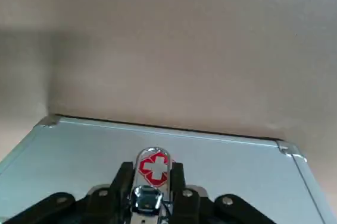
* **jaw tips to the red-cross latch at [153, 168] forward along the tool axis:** 0.9 cm
